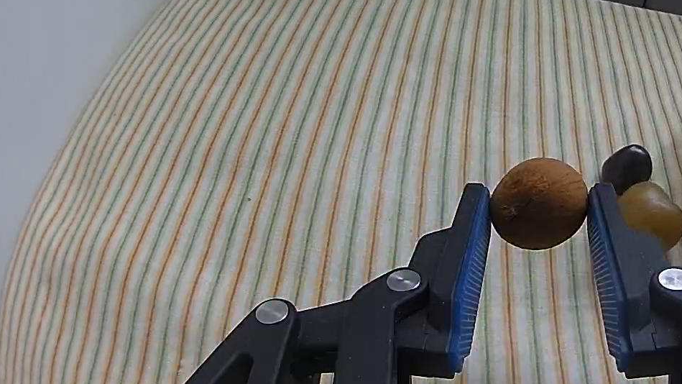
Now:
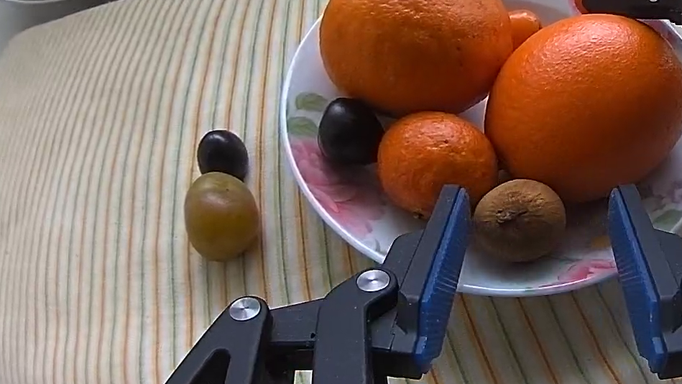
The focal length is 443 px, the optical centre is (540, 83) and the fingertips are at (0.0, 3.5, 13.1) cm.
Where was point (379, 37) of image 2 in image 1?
out of view
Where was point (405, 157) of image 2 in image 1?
out of view
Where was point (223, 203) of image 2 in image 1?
[672, 210]
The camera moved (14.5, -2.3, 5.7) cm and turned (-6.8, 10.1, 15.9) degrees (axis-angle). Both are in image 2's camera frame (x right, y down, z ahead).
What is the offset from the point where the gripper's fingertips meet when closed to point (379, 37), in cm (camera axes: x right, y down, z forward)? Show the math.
Match in image 1: out of view, so can't triangulate
Estimated depth: about 13.3 cm
Right of the camera: about -5.1 cm
Down from the camera: about -1.4 cm
From the fingertips = (right, down, depth) - fingertips = (-5.1, -1.4, 13.3) - (0.0, 3.5, 13.1) = (-5.1, -4.9, 0.2) cm
Would closing now pinch that exact spot? no
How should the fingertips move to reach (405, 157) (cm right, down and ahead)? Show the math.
Match in image 1: out of view, so can't triangulate
Estimated depth: about 12.6 cm
Right of the camera: about -4.0 cm
Down from the camera: about 2.2 cm
From the fingertips = (right, down, depth) - fingertips = (-4.0, 2.2, 12.6) - (0.0, 3.5, 13.1) = (-4.0, -1.3, -0.5) cm
Would closing now pinch that exact spot? maybe
